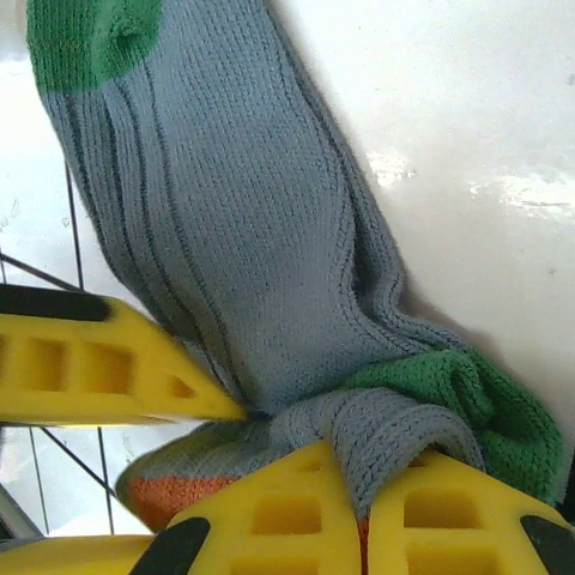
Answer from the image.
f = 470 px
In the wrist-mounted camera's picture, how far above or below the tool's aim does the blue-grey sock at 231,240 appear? 0.032 m up
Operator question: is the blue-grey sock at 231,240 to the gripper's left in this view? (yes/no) Yes
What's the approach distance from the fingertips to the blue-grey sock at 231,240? 0.042 m
